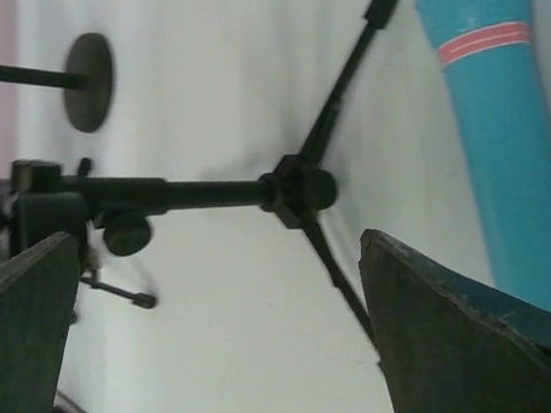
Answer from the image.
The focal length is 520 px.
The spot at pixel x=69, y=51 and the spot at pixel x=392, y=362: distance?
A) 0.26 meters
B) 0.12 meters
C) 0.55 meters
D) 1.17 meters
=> C
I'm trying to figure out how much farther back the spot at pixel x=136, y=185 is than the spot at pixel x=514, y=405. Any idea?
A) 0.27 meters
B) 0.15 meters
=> B
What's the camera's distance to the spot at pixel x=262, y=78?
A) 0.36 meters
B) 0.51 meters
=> A
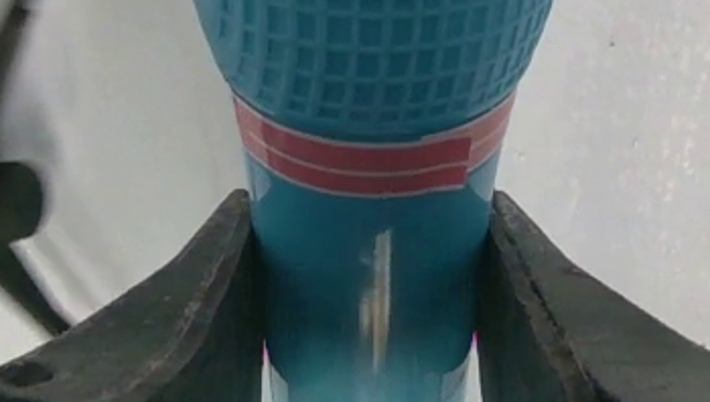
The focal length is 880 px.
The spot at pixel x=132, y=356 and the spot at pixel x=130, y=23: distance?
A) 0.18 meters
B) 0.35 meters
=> A
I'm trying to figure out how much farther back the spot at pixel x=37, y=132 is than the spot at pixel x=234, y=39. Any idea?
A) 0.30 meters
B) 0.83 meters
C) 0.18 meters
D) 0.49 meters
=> C
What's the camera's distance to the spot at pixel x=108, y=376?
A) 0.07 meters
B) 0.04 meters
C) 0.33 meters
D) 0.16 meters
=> A
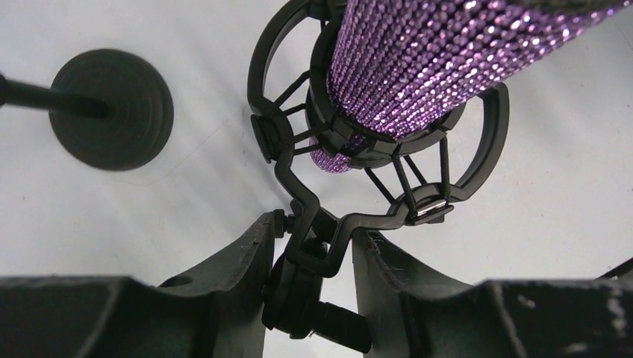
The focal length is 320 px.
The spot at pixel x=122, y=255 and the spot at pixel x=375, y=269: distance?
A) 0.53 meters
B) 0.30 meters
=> B
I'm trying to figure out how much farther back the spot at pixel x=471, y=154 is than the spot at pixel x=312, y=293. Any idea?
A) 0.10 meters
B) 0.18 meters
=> B
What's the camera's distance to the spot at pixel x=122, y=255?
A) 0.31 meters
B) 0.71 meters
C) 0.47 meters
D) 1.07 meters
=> A
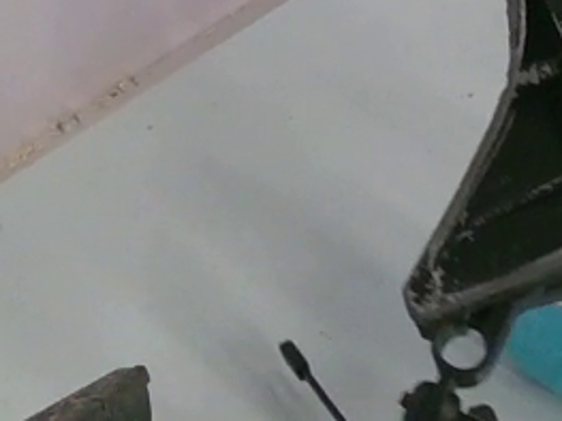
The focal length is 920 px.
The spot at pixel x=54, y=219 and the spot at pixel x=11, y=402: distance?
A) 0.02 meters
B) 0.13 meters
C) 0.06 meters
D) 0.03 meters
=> B
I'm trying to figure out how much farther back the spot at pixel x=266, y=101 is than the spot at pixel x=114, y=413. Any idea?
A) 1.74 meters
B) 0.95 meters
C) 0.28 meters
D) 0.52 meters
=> D
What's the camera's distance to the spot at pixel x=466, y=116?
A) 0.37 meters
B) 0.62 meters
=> B
